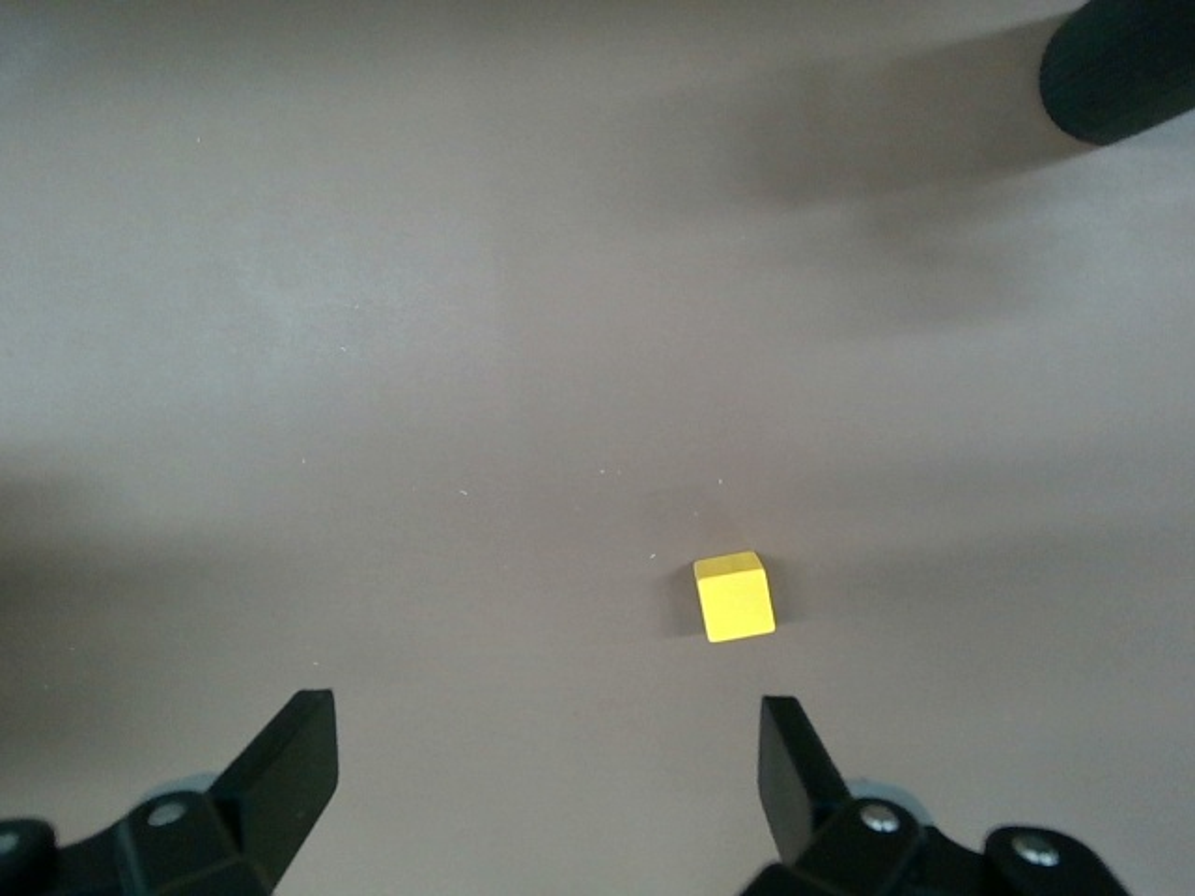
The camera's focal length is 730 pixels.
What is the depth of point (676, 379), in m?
0.549
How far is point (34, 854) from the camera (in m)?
0.097
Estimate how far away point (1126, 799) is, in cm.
57.6
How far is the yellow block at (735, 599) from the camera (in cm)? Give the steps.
Physical size ≈ 6.2 cm
Edge pixels: (727, 555), (742, 638)
Size in the image = √((742 − 727)² + (638 − 555)²) = 84 px
Depth = focal length × physical size ÷ size in the image = 730 × 6.2 ÷ 84 = 53.9 cm
